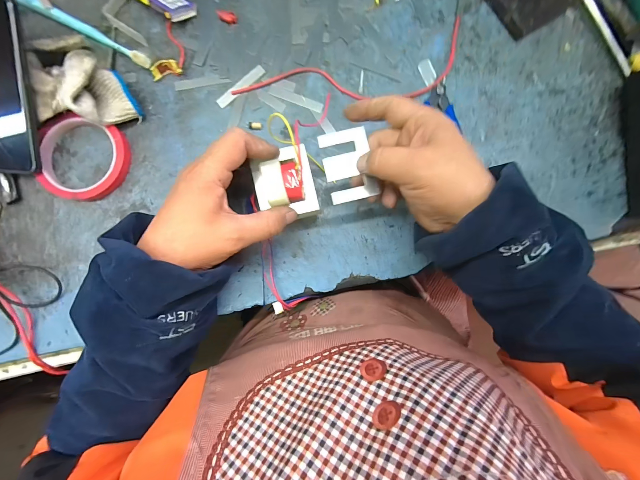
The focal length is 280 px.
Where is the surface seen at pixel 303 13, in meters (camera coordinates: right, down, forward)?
(-0.019, -0.268, 0.331)

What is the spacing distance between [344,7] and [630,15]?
0.335 m

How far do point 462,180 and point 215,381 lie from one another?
0.835ft

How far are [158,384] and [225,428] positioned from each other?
0.099m

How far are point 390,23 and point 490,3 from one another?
0.401ft

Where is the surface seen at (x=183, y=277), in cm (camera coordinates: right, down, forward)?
(-10.7, 2.9, 21.9)

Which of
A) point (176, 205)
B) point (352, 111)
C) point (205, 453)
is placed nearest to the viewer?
point (205, 453)

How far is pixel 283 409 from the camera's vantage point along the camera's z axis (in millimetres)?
185

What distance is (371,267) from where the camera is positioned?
0.316 metres

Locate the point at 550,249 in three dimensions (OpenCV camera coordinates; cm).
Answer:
(18.0, 0.8, 21.9)

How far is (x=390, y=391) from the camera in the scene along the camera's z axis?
0.553 feet

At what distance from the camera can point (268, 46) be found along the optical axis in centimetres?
33.1

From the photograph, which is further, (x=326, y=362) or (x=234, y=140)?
(x=234, y=140)

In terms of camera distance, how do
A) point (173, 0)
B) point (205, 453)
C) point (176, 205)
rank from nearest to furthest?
point (205, 453) → point (176, 205) → point (173, 0)

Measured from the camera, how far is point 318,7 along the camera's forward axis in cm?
33.2

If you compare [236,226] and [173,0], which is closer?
[236,226]

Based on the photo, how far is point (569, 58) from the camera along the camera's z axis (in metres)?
0.335

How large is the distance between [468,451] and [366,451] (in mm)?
49

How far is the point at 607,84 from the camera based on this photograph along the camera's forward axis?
13.23 inches

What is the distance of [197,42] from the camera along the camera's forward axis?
13.02 inches

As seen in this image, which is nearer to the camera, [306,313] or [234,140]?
[234,140]

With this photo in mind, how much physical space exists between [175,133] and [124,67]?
9.9cm

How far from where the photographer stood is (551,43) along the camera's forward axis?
0.335 metres
